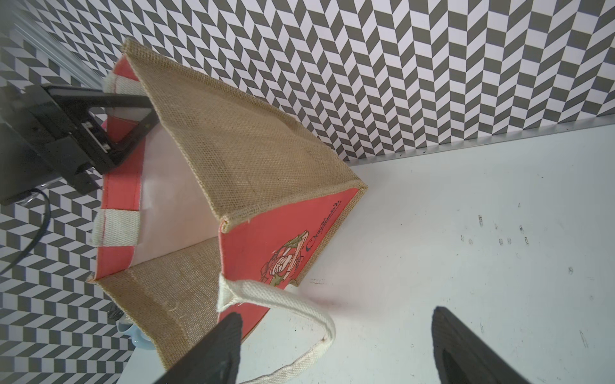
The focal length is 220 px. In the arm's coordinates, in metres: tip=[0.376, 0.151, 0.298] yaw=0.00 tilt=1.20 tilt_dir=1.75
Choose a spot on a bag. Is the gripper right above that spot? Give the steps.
Bag: at (239, 142)
Spot straight below the gripper: (407, 369)
Error right in the image ≈ -0.062 m
Error up in the image ≈ 0.124 m
Image right, in the arm's axes = (cos(yaw), sin(yaw)) = (cos(0.00), sin(0.00)) = (1.000, 0.000)
Image up, in the arm's axes = (-sin(yaw), cos(yaw)) = (0.000, 1.000)
Move = error right * image right + error up * image up = -0.062 * (1.000, 0.000) + 0.124 * (0.000, 1.000) = (-0.062, 0.124) m
Target = tip + move = (0.376, 0.151) + (-0.062, 0.124) = (0.314, 0.275) m
Distance to move = sqrt((-0.062)^2 + 0.124^2) = 0.139 m
Lined up (within 0.02 m)? 0.139 >= 0.02, so no
